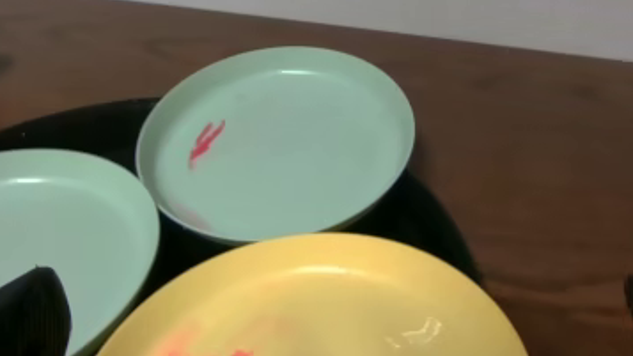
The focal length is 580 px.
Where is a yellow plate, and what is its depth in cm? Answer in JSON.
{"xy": [321, 325], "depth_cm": 27.3}
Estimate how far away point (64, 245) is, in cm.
32.4
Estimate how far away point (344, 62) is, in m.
0.438
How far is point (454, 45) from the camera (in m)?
0.593
